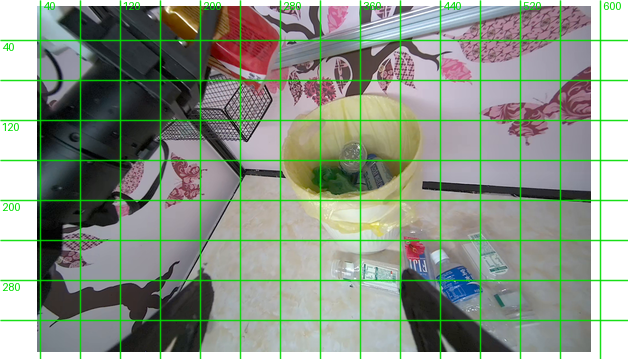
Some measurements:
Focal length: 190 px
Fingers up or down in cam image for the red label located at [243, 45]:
up
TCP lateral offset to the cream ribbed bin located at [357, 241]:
12.1 cm right
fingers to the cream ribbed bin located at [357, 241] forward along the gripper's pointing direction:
26.4 cm
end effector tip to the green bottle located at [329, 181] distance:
40.6 cm
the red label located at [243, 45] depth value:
17.5 cm
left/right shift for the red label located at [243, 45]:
5.3 cm left
